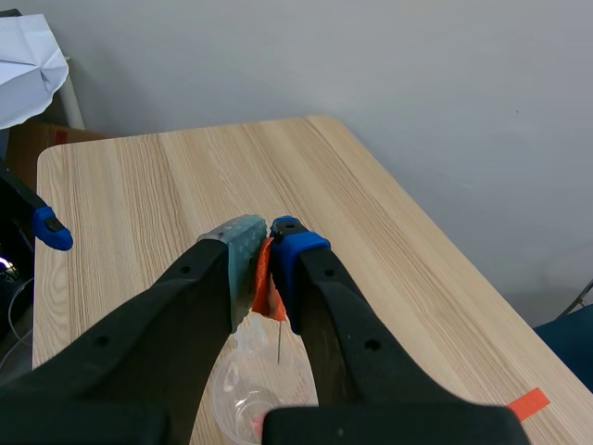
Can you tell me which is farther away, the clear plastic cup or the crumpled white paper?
The crumpled white paper.
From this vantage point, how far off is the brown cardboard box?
About 95.8 centimetres.
